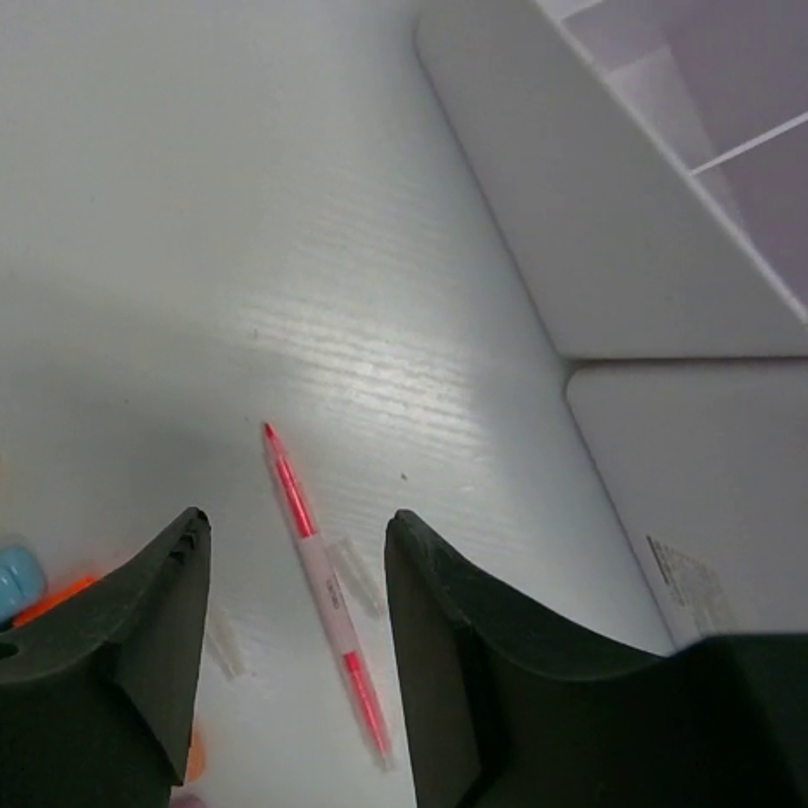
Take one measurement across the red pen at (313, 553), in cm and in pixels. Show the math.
Actual span: about 14.4 cm
Edges: (268, 425), (387, 766)
Apparent span = sqrt((387 - 268)^2 + (766 - 425)^2) = 361 px
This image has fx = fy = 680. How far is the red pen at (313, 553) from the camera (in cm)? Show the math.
Depth = focal length * actual span / apparent span = 680 * 14.4 / 361 = 27.1 cm
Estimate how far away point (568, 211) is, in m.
0.204
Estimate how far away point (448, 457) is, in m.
0.264
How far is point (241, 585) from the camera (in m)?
0.262
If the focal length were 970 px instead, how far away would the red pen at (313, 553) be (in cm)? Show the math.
Depth = focal length * actual span / apparent span = 970 * 14.4 / 361 = 38.7 cm
